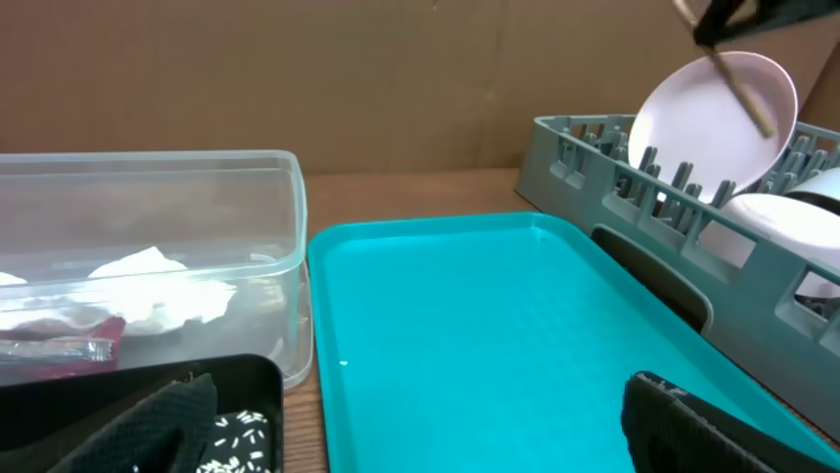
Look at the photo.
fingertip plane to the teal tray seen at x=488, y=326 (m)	0.221
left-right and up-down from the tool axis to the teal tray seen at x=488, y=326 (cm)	5.7 right, then 15.4 down
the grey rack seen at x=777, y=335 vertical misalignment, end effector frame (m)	0.136 down
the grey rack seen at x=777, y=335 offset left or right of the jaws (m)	0.271 right
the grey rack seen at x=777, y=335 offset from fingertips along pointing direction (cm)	18.6
